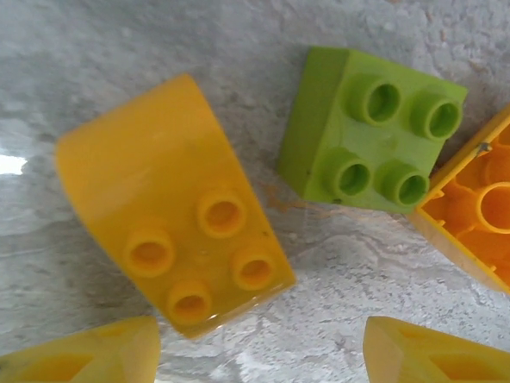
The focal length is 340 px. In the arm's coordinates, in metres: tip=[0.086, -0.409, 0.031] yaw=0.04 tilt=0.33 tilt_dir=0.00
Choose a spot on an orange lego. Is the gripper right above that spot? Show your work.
Orange lego: at (153, 178)
Spot straight below the gripper: (244, 297)
Gap right in the image ~ -0.021 m
Gap up in the image ~ 0.049 m
Image right, in the arm's axes = (cos(yaw), sin(yaw)) = (cos(0.04), sin(0.04)) = (0.999, 0.040)
Image up, in the arm's axes = (-sin(yaw), cos(yaw)) = (-0.040, 0.999)
Move = gap right * image right + gap up * image up = -0.021 * (0.999, 0.040) + 0.049 * (-0.040, 0.999) = (-0.023, 0.048) m
Goal = tip + move = (0.086, -0.409) + (-0.023, 0.048) = (0.063, -0.361) m
Distance to move = sqrt((-0.023)**2 + 0.048**2) = 0.053 m
Lined up (within 0.02 m)? 0.053 >= 0.02, so no
